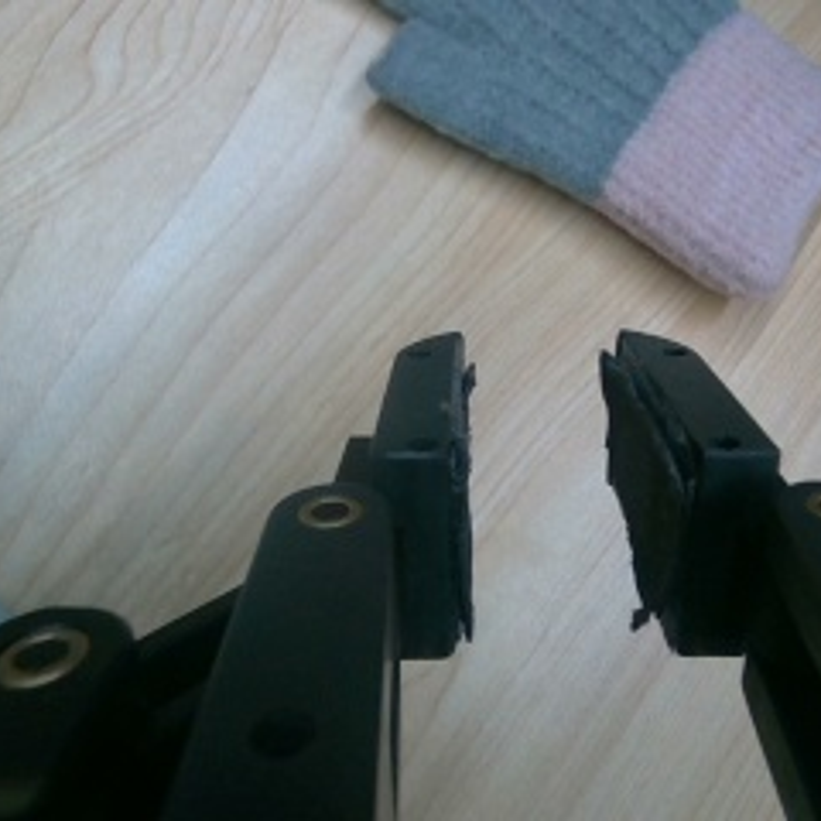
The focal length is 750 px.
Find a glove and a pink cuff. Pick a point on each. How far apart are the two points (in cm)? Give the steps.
Glove: pixel (651, 104), depth ~ 20.3 cm
Pink cuff: pixel (754, 128), depth ~ 20.7 cm
Offset across the image ~ 3.0 cm
Depth offset = 20.7 - 20.3 = 0.4 cm
Straight-line distance = sqrt(offset across the image**2 + depth offset**2) = sqrt(3.0**2 + 0.4**2) = 3.0 cm
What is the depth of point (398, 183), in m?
0.189
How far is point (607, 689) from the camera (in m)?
0.173
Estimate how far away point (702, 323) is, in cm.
20.1
